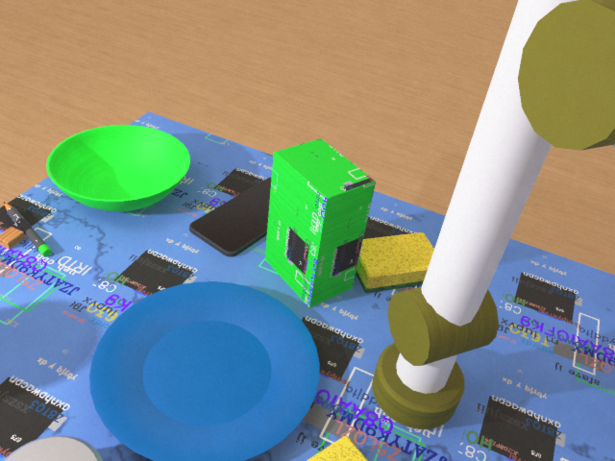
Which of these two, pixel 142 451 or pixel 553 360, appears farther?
pixel 553 360

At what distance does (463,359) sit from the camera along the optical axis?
61.1cm

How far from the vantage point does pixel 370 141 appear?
217.0 cm

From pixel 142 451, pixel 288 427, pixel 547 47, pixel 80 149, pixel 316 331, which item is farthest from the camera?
pixel 80 149

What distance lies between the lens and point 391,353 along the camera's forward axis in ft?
1.843

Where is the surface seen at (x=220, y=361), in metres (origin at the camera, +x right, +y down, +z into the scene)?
(-0.085, 0.128, 0.571)

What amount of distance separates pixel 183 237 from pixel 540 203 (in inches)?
62.29

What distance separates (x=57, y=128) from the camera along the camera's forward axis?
2014mm

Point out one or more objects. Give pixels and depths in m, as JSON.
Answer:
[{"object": "bowl", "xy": [118, 166], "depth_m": 0.797}, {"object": "sponge", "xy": [394, 261], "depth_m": 0.675}, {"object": "phone", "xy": [236, 221], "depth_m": 0.732}, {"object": "pen", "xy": [28, 230], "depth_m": 0.674}]

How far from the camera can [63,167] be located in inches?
29.30

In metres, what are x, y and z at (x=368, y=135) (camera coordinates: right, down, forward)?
(0.230, -0.357, 2.201)

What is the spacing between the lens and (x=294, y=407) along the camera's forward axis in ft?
1.737

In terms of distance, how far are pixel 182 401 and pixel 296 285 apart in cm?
18.3

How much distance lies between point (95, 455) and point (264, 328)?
0.205 metres

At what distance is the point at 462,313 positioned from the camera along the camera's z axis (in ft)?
1.517

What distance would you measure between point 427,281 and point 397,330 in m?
0.062

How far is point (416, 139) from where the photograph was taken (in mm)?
2218

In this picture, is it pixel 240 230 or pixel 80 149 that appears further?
pixel 80 149
